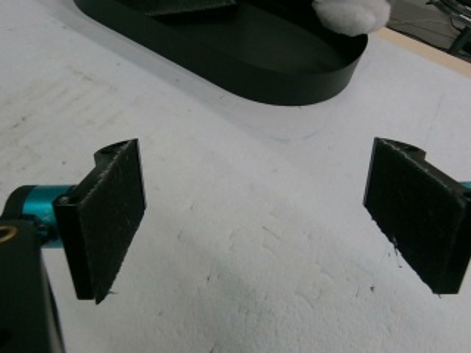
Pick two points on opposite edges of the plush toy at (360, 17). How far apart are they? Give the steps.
True size ≈ 5.5 cm
Edges: (320, 17), (387, 17)
Size in the image = 387 - 320 = 67 px
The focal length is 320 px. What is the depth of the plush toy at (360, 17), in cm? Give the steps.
Depth = focal length · true size / size in the image = 320 · 5.5 / 67 = 26.3 cm
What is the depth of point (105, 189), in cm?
8.2
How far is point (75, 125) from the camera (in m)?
0.210
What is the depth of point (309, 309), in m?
0.157
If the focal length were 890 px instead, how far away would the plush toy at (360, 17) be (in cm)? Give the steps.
Depth = focal length · true size / size in the image = 890 · 5.5 / 67 = 73.1 cm
